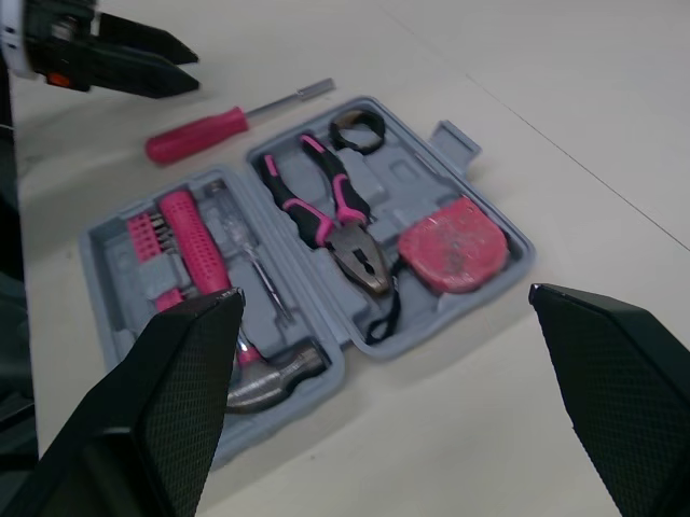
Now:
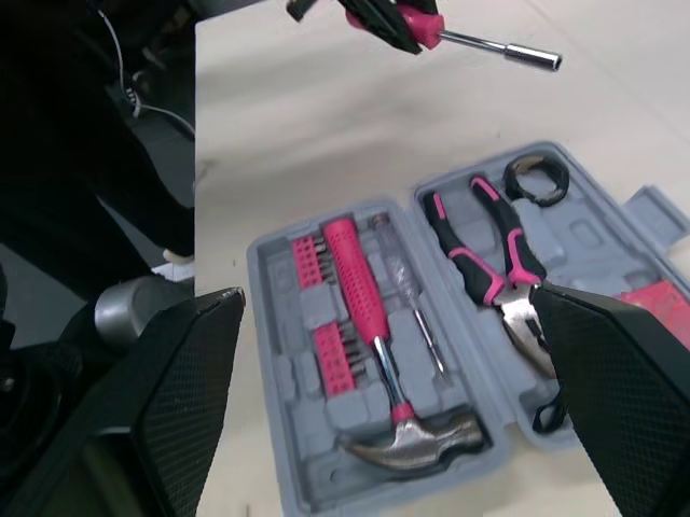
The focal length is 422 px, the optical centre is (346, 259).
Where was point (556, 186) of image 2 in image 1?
[376, 135]
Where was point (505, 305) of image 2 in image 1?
[334, 241]
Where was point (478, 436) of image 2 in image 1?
[318, 362]
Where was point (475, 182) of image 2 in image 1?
[303, 140]
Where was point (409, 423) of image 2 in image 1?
[255, 365]
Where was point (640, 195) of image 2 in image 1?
[439, 129]
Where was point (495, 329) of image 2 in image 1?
[327, 264]
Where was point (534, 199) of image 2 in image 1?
[356, 148]
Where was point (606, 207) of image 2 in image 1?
[416, 145]
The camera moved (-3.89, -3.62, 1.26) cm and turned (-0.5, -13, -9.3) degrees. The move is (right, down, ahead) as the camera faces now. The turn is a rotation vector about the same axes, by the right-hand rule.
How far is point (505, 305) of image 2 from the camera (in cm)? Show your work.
In image 1: (334, 241)
Lens distortion: small
With the camera's turn undone = (334, 241) rotated by (0.5, 13, 9.3) degrees = (434, 243)
Disparity in x = 434 - 505 = -71 px
Pixels from centre = 434 - 346 = 88 px
Depth = (focal length · move right - pixels from centre · move ahead) / disparity = (422 · (-3.89) - 88 · 1.26) / (-71) = (-1641.58 - 110.88) / (-71) = -1752.46 / (-71) = 24.7 cm
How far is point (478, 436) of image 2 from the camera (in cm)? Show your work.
In image 1: (318, 362)
Lens distortion: small
With the camera's turn undone = (318, 362) rotated by (0.5, 13, 9.3) degrees = (398, 361)
Disparity in x = 398 - 478 = -80 px
Pixels from centre = 398 - 346 = 52 px
Depth = (focal length · move right - pixels from centre · move ahead) / disparity = (422 · (-3.89) - 52 · 1.26) / (-80) = (-1641.58 - 65.52) / (-80) = -1707.1 / (-80) = 21.3 cm
